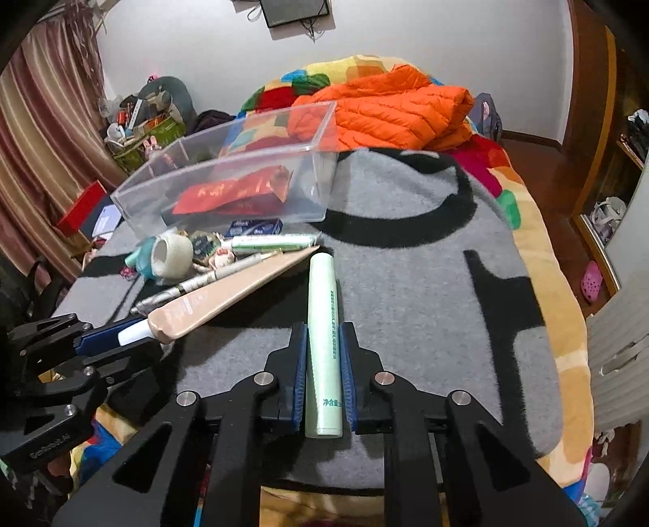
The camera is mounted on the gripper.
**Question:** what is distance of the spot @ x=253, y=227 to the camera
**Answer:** 22cm

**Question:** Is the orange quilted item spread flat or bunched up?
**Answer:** It is bunched up in a heap.

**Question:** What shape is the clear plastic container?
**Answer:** It is a rectangular box with an open top.

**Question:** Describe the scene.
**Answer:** Black gripper jaws reach over a bed or similar surface covered with a grey and black blanket and colourful bedding. A pale green tube sits between the jaws, with a clear plastic container and a cluster of small items nearby. Behind them are a bright orange quilted item, a striped curtain and a white wall.

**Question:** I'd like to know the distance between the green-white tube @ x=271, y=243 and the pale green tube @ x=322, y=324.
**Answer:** 9cm

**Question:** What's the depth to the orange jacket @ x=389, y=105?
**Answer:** 45cm

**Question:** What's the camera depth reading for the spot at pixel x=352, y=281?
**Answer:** 17cm

